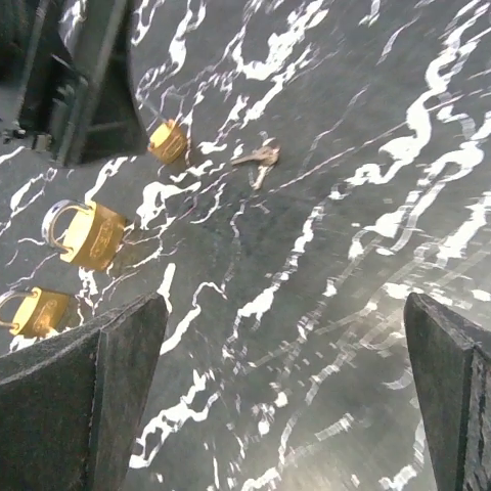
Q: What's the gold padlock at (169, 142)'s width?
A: 3 cm
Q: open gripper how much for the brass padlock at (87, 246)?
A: 5 cm
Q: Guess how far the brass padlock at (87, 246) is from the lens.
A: 32 cm
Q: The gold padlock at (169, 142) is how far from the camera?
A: 35 cm
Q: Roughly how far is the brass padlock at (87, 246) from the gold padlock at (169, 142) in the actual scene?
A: 10 cm
